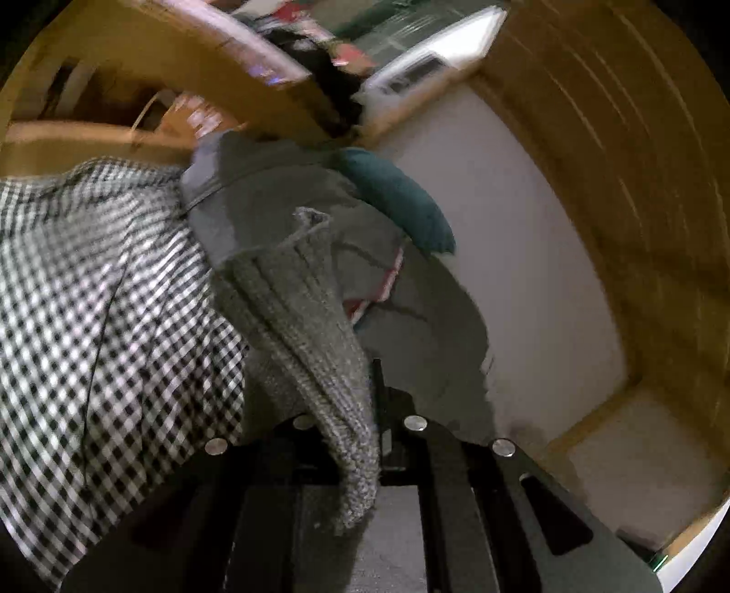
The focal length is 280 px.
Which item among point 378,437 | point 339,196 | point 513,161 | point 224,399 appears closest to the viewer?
point 378,437

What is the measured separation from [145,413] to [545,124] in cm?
124.4

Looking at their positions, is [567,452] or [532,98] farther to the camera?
[567,452]

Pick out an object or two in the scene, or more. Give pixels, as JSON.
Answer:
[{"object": "knit", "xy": [320, 356]}]

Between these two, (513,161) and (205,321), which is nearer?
(205,321)

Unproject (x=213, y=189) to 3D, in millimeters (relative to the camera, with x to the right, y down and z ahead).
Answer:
(-196, -152, 316)

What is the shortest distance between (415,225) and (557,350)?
3.191 feet

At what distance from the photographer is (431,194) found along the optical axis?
1.024 meters

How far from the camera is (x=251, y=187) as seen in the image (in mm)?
344

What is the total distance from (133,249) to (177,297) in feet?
0.250

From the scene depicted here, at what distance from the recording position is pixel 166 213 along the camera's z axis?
0.948ft

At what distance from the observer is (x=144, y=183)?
0.860ft

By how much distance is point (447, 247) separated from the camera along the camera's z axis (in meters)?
0.771

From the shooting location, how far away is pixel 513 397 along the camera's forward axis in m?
1.183

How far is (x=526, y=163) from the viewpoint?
910 millimetres

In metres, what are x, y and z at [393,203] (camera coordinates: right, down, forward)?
(0.087, -0.255, 0.679)

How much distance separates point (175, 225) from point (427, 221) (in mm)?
612

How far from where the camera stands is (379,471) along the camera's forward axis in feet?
0.225
